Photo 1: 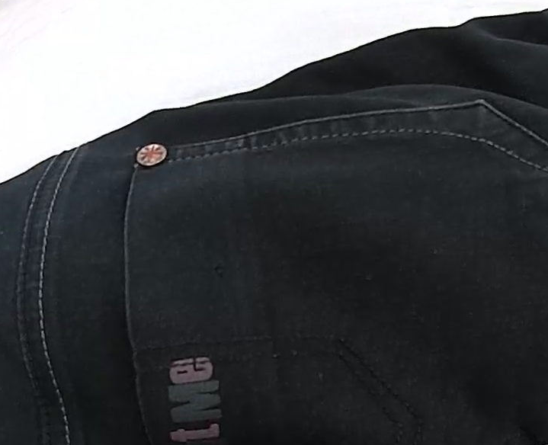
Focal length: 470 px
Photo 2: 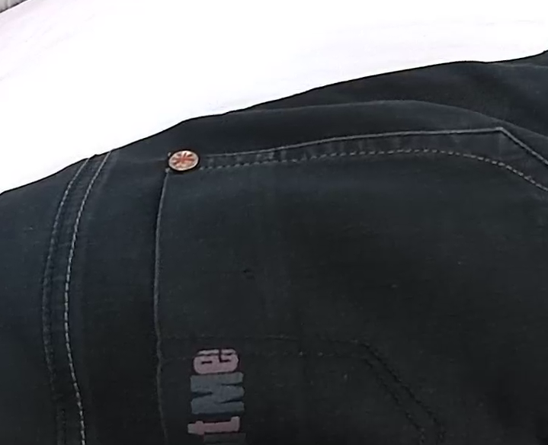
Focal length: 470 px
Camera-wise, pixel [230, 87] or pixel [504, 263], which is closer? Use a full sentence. Comparing pixel [230, 87] and pixel [504, 263], the smaller distance from the camera belongs to pixel [504, 263].
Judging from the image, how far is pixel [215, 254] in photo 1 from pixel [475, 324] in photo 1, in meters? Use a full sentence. The vector from pixel [215, 254] in photo 1 to pixel [475, 324] in photo 1 has a length of 0.074 m.
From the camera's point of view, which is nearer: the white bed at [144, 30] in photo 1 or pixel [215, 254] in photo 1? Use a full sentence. Of the white bed at [144, 30] in photo 1 and pixel [215, 254] in photo 1, the one in front from the camera's view is pixel [215, 254] in photo 1.
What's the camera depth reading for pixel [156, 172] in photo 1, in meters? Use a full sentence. Looking through the camera, pixel [156, 172] in photo 1 is about 0.156 m away.
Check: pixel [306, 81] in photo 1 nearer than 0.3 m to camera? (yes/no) Yes.
